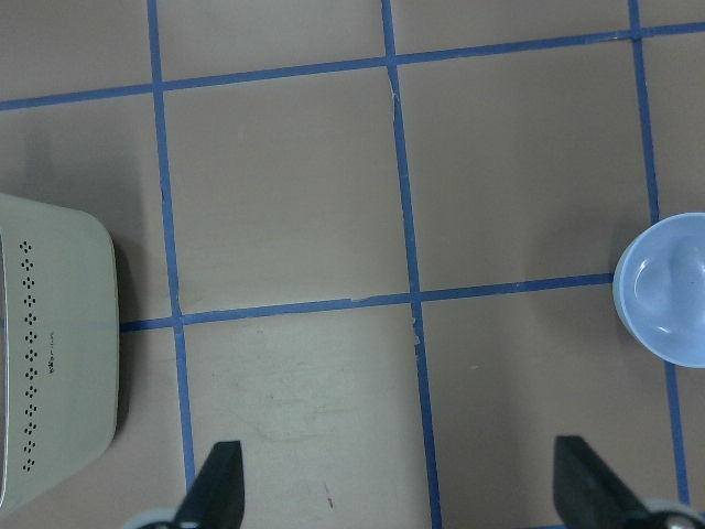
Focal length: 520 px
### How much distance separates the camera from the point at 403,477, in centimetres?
51

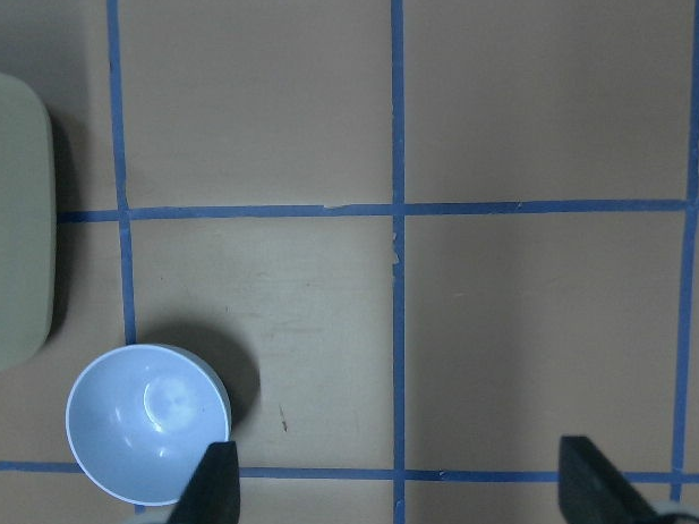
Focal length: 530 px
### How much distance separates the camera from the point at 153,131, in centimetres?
45

